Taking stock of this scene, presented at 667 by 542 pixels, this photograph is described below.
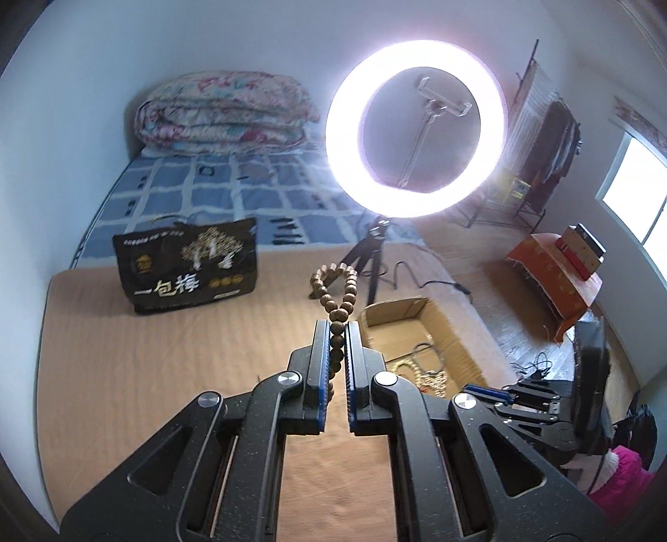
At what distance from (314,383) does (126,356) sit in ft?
1.287

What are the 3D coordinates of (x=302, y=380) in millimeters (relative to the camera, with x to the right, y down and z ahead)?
(-10, 38, 76)

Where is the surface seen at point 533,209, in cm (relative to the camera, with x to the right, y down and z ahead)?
(199.6, -54.4, 196.7)

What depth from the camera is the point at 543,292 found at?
1297mm

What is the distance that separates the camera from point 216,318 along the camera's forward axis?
39.3 centimetres

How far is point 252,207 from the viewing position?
0.672 m

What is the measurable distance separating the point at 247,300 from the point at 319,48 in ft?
4.395

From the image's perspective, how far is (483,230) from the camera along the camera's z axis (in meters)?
1.841

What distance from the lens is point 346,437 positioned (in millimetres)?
308

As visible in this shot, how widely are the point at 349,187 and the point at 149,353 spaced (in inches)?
15.24

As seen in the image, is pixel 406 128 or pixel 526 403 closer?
pixel 526 403

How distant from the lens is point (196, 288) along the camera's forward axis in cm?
37.1

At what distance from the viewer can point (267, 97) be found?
772mm

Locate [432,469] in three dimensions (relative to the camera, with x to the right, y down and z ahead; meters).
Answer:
(0.022, 0.046, 0.040)

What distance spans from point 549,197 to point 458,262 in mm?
1575

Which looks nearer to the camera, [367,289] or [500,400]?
[500,400]

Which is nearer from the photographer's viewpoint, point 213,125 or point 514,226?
point 213,125

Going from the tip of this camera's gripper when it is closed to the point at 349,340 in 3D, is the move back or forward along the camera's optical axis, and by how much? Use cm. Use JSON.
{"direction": "back", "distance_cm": 2.6}

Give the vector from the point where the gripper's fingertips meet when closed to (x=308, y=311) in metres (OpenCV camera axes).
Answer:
(-0.048, 0.052, 0.331)

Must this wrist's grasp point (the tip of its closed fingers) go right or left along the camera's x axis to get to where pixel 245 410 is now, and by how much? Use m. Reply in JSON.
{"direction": "left", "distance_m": 0.027}

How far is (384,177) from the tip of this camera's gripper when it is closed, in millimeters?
254

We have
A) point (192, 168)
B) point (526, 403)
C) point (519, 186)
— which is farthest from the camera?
point (519, 186)

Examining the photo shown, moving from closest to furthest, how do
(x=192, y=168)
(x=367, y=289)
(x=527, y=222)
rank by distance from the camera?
(x=367, y=289)
(x=192, y=168)
(x=527, y=222)

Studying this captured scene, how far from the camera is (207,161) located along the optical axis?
31.87 inches

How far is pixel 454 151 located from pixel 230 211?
1.794 ft

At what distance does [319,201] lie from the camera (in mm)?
794

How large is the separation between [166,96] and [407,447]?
40.30 inches
